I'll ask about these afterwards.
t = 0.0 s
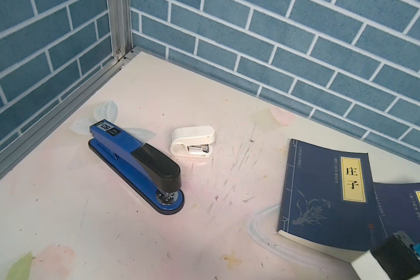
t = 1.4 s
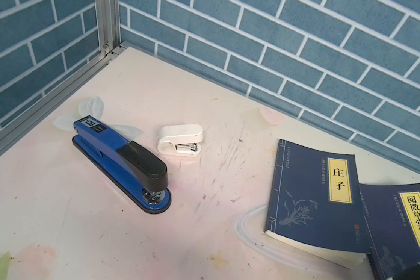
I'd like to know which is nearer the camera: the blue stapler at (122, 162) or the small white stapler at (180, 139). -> The blue stapler is closest.
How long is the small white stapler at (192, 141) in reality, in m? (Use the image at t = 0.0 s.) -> It measures roughly 0.062 m.
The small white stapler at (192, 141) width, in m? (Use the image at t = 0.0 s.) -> That'd be about 0.043 m.
